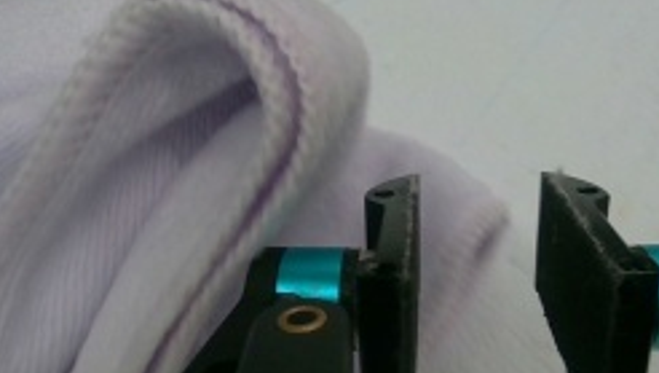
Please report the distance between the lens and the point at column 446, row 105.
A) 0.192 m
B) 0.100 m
A)
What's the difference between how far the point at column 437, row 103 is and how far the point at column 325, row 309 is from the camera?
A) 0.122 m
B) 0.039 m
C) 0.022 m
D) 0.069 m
A)
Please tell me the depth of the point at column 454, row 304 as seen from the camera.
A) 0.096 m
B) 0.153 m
B)
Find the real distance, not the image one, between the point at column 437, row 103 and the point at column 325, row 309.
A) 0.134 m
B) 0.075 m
A)
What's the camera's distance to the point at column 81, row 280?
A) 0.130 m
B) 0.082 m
A)
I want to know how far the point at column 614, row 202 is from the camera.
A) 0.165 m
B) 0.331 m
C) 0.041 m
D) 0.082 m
A)
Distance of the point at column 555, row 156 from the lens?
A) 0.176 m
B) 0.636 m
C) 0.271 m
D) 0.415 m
A)
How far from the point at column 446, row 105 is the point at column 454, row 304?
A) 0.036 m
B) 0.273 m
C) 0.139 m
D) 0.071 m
D)
